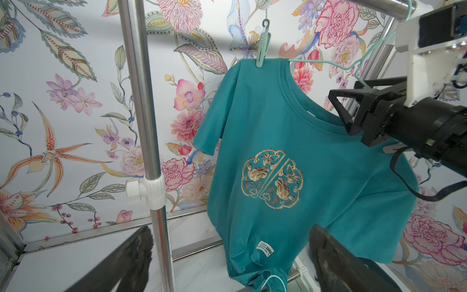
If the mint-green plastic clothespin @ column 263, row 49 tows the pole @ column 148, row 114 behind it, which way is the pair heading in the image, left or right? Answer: Right.
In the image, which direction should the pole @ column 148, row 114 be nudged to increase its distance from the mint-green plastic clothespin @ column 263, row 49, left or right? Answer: Left.
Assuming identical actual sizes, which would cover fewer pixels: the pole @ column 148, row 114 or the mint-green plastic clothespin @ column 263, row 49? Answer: The mint-green plastic clothespin.
